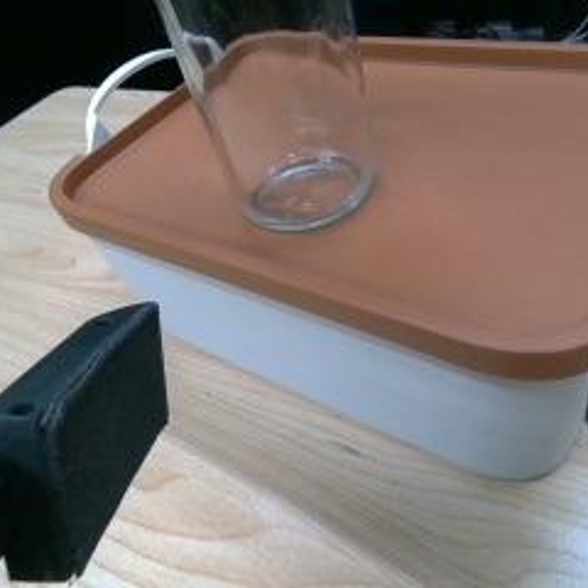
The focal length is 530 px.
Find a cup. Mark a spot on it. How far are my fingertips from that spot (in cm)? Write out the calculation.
Where the fingertips would meet: pixel (372, 324), depth ≈ 11.2 cm
Cup: pixel (268, 52), depth ≈ 15.8 cm
Ahead = object depth − fingertip depth = 15.8 − 11.2 = 4.6 cm
Right of the fingertips ≈ -2.7 cm
Down from the fingertips ≈ -7.8 cm
Distance = √(ahead² + right² + down²) = √(4.6² + (-2.7)² + (-7.8)²) = 9.4 cm
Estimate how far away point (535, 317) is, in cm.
15.4
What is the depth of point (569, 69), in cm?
24.5
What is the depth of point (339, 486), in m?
0.22
